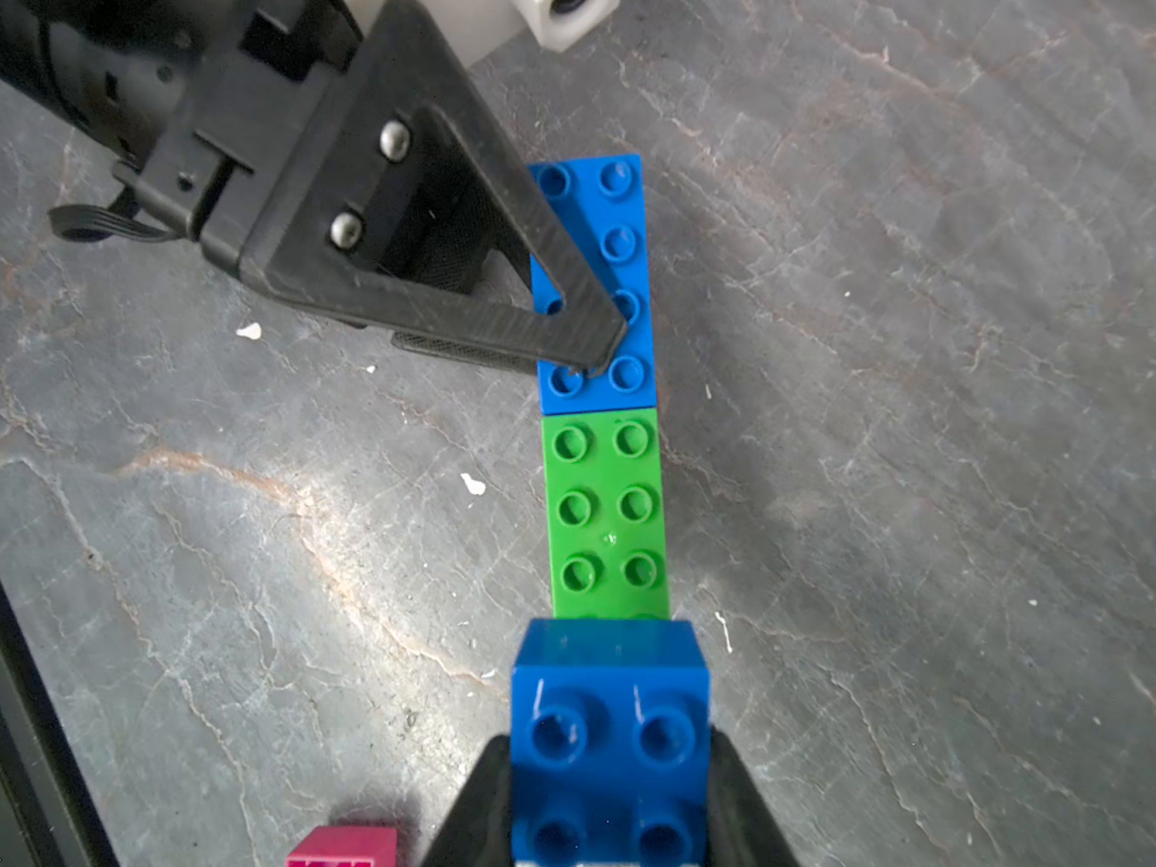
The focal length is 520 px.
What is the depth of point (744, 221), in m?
0.227
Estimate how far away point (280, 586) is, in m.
0.213
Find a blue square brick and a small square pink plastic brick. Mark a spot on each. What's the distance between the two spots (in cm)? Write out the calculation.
Blue square brick: at (608, 679), depth ≈ 8.2 cm
Small square pink plastic brick: at (340, 865), depth ≈ 18.6 cm
Offset in the image plane ≈ 14.0 cm
Depth offset = 18.6 − 8.2 = 10.4 cm
Straight-line distance = √(offset in the image plane² + depth offset²) = √(14.0² + 10.4²) = 17.4 cm
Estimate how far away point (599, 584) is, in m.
0.136
